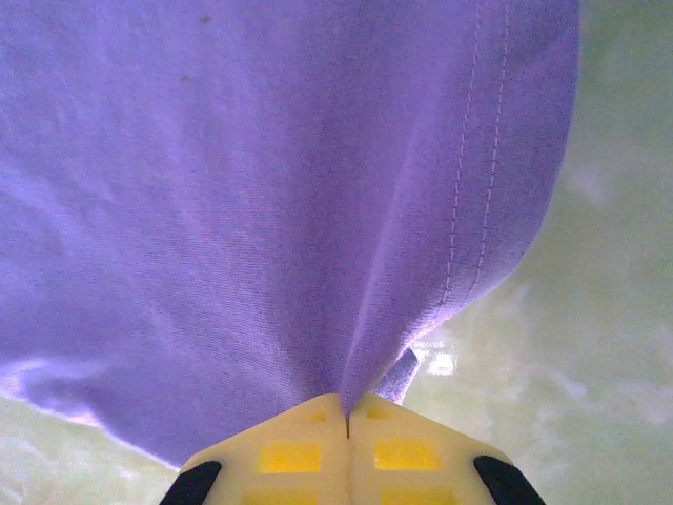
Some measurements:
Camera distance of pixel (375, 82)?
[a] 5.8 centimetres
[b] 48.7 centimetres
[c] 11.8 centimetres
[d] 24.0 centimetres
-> c
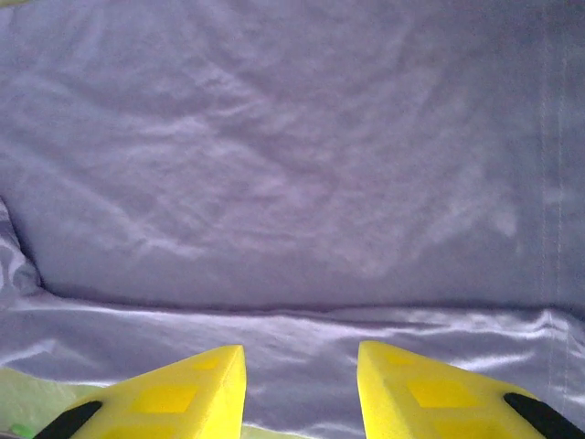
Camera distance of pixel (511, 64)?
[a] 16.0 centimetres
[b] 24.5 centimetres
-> a
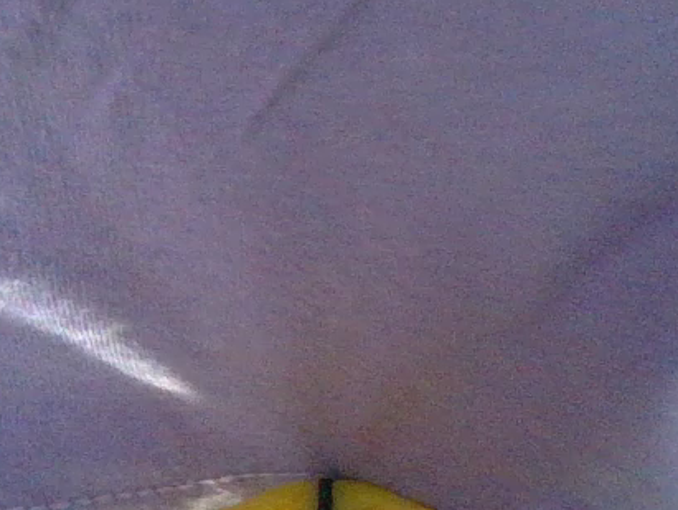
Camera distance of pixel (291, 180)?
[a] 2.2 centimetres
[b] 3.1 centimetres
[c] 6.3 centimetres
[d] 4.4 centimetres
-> c
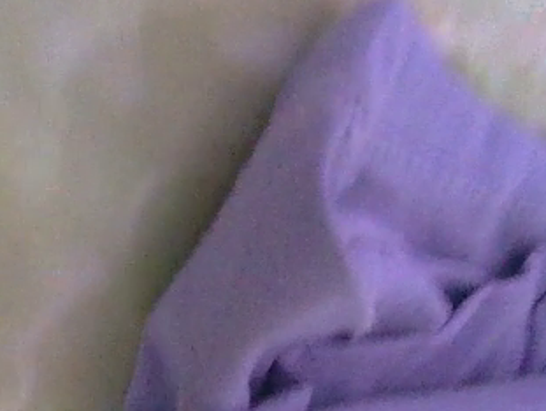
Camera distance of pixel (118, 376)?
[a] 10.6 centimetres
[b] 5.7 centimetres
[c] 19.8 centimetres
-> a
